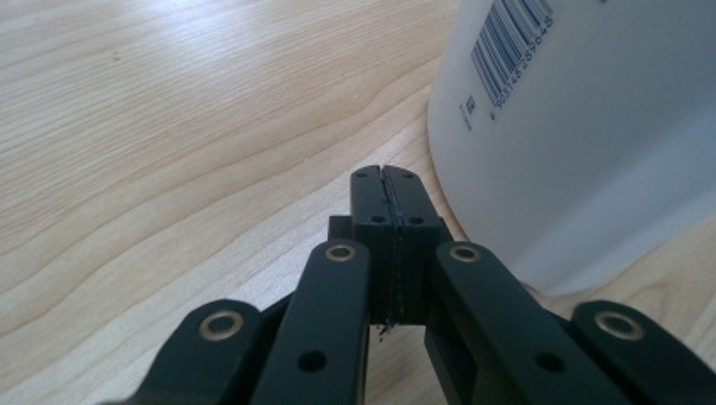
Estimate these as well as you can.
Operator: depth from camera for the white bottle @ (591, 127)
Roughly is fine. Don't use digits.
Robot: three inches
Operator: Compute the depth of the point at (4, 118) in camera coordinates. Roughly is fine. Don't use digits.
Robot: six inches
Operator: need distance the white bottle @ (591, 127) to the point at (304, 142)
Roughly is fine. Don't use digits.
Robot: four inches
Operator: Is the point at (119, 361) in front of the point at (365, 286), as seen from the camera? True or false?
Robot: false
Operator: Going by depth from the camera, is the point at (304, 142) the nearer one relative to the point at (527, 208)? True or false?
Robot: false
